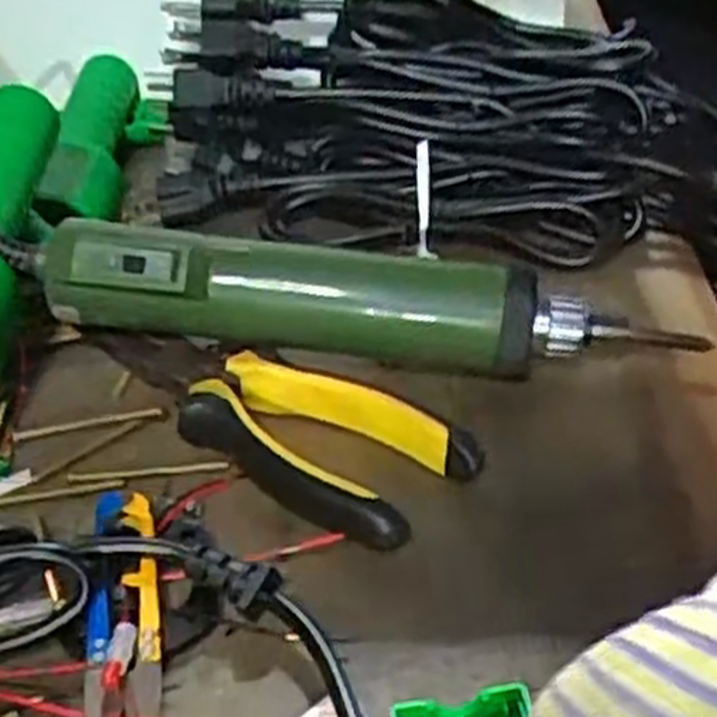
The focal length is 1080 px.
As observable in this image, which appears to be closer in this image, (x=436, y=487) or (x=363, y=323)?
(x=436, y=487)

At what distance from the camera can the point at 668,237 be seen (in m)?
0.500

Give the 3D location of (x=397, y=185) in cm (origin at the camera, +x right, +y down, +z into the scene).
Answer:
(1.8, -8.2, 51.9)

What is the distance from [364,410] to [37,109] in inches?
8.12

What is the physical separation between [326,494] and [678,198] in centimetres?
25.4

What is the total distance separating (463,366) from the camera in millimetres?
411

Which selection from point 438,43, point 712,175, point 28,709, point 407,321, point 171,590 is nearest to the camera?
point 28,709

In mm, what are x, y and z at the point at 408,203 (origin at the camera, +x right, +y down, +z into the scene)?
(23, -72, 512)

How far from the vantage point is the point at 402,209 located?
509 millimetres

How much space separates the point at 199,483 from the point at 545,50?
1.038 feet

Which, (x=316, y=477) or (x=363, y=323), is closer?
(x=316, y=477)

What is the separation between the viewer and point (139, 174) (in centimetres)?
57.0

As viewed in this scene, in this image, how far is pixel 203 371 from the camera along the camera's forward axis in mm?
399

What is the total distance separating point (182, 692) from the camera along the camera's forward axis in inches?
11.69

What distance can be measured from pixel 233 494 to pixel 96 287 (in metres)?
0.095

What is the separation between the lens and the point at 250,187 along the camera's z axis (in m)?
0.528

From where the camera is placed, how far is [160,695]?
29.6 centimetres

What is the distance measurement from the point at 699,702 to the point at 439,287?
24.7 cm

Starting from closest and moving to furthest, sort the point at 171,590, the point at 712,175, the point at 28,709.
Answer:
the point at 28,709 → the point at 171,590 → the point at 712,175

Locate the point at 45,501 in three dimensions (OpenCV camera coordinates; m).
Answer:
(-0.110, 0.050, 0.369)

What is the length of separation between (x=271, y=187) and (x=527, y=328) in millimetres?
187

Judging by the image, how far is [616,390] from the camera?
16.20 inches

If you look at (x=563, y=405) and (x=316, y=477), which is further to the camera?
(x=563, y=405)
